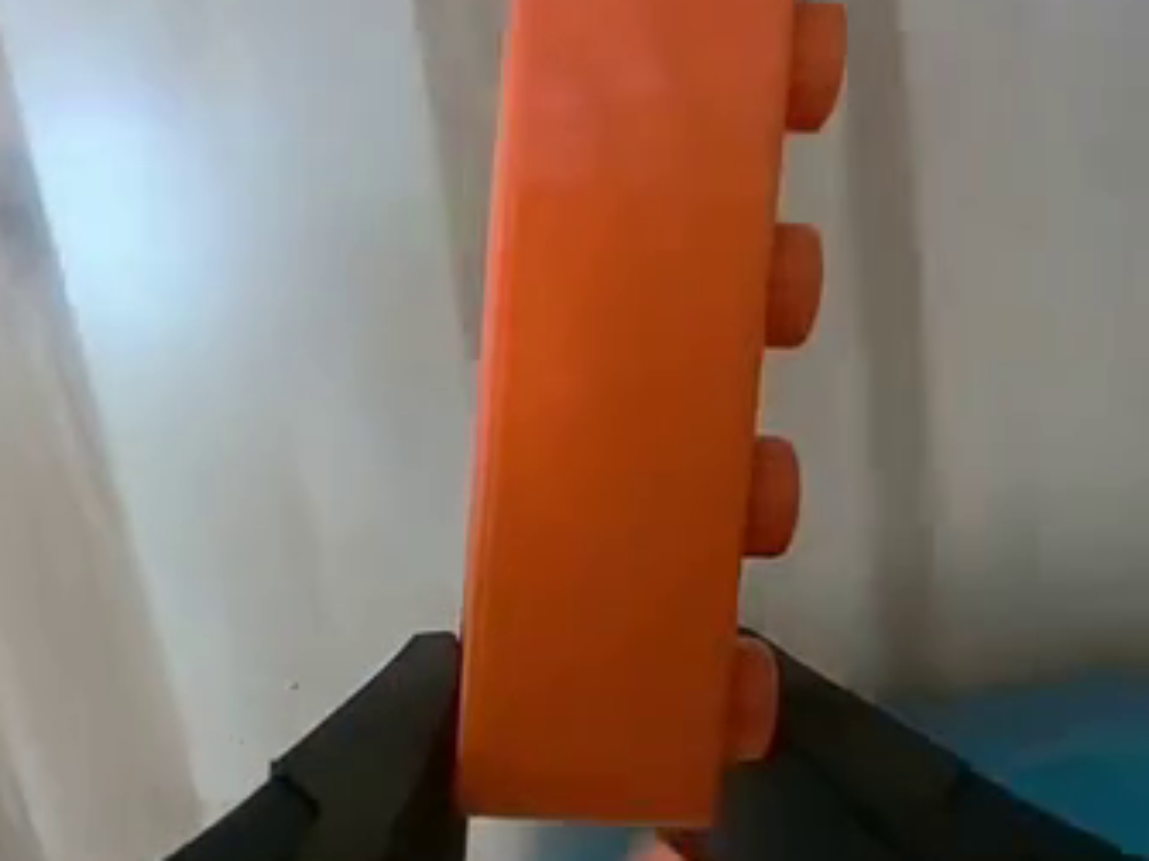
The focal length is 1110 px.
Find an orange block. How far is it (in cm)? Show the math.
Pixel: (619, 348)
Opposite edges: (482, 348), (758, 376)
Size in the image = sqrt((758 - 482)^2 + (376 - 348)^2) = 277 px
Physical size ≈ 2.0 cm
Depth = focal length * physical size / size in the image = 1110 * 2.0 / 277 = 8.0 cm
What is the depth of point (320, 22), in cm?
23.1
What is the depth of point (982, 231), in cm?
25.0
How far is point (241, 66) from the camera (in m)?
0.233
